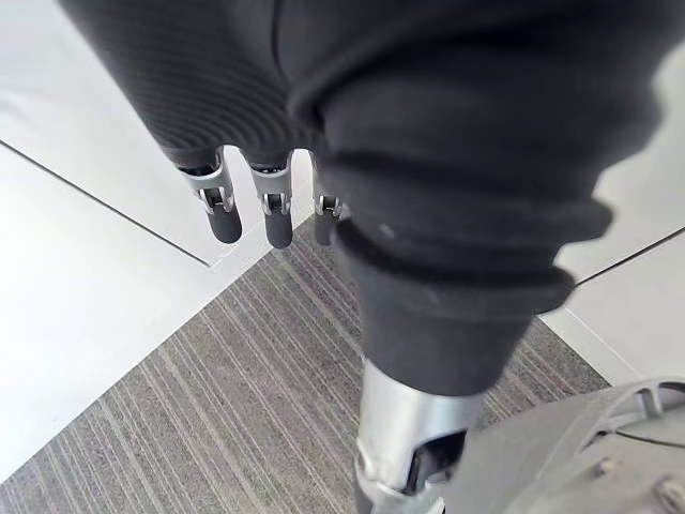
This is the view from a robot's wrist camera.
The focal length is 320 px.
Looking through the camera, the spot at (194, 43) is about 2 inches away.
The spot at (274, 176) sits 5 inches from the camera.
A string stretched from the spot at (194, 43) to the spot at (563, 354) would measure 27 inches.
Seen from the camera, the spot at (203, 474) lies at a depth of 25 inches.
The distance from the spot at (231, 345) to the spot at (427, 377) is 27 inches.
The spot at (231, 345) sits deeper in the scene than the spot at (427, 377), by 24 inches.
